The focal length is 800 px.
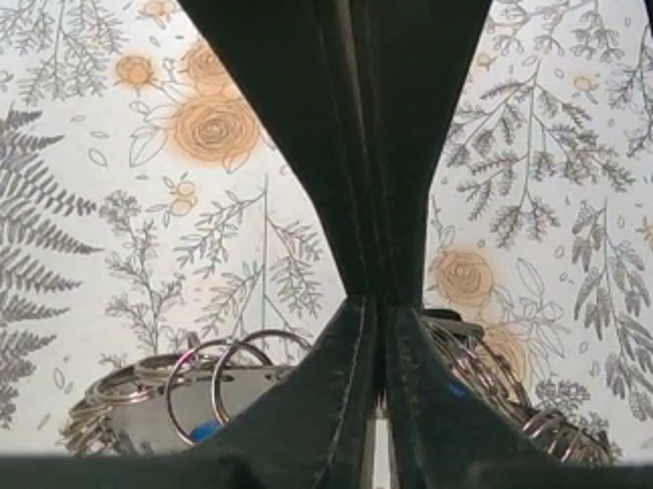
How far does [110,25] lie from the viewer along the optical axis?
1.402ft

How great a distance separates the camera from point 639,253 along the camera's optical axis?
0.36 m

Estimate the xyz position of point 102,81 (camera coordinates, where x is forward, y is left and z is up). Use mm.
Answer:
(408, 113, 82)

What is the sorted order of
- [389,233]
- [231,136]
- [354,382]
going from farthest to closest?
1. [231,136]
2. [389,233]
3. [354,382]

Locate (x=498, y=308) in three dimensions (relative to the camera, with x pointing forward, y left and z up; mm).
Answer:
(349, -77, -28)

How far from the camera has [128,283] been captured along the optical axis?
35.2cm

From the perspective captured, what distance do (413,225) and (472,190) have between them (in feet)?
0.84

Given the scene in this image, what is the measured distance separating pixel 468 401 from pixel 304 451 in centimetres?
2.4

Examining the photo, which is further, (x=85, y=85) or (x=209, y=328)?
(x=85, y=85)

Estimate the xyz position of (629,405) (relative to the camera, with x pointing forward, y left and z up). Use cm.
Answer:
(32.8, -12.8, -6.8)

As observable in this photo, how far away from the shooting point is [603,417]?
32.5cm

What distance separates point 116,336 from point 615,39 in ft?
1.01

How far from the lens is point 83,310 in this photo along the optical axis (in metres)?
0.35

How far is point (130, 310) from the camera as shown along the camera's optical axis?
0.35m

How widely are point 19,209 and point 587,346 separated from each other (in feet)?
0.86

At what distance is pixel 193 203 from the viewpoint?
1.224ft

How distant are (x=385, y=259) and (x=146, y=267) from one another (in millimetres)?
236

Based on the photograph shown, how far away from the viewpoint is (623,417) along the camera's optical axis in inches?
12.79

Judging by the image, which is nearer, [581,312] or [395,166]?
[395,166]

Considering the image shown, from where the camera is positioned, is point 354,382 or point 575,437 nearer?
point 354,382

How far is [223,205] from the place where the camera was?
1.223 ft

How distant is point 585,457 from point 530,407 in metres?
0.03

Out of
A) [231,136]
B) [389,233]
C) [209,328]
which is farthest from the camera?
[231,136]
